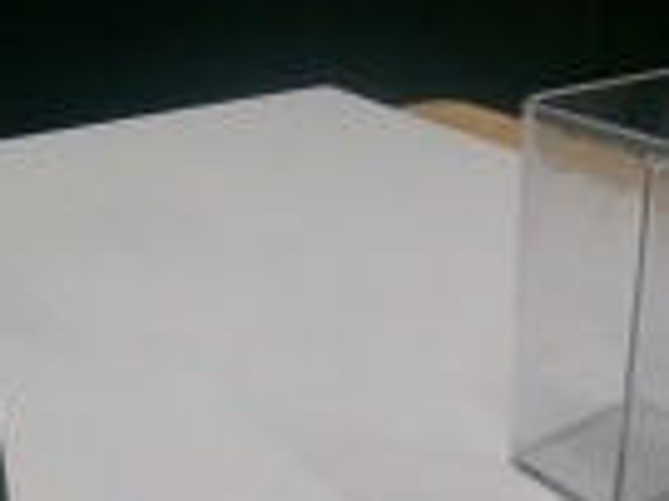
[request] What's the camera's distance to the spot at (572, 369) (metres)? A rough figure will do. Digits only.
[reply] 0.27
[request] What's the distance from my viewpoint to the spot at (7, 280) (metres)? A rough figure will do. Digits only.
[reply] 0.44
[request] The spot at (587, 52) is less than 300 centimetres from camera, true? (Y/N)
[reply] Y
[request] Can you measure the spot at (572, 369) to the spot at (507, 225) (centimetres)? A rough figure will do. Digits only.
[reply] 22
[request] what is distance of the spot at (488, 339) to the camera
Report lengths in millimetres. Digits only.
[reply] 373
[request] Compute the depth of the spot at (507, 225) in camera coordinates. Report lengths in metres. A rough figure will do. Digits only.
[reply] 0.48
